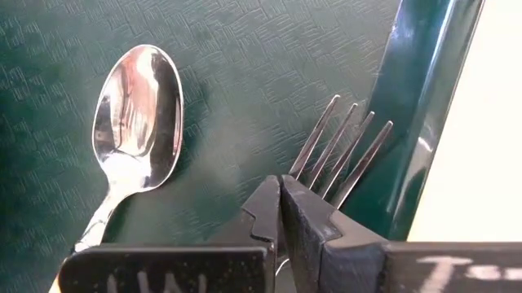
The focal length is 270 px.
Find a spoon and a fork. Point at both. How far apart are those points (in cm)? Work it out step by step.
Spoon: at (134, 122), depth ≈ 11.1 cm
Fork: at (342, 155), depth ≈ 11.4 cm
Gap across the image ≈ 8.8 cm
Depth gap = 11.4 - 11.1 = 0.3 cm
Distance = √(gap across the image² + depth gap²) = √(8.8² + 0.3²) = 8.8 cm
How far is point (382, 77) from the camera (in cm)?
11.3
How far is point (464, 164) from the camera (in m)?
0.11
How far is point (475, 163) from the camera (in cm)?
11.1
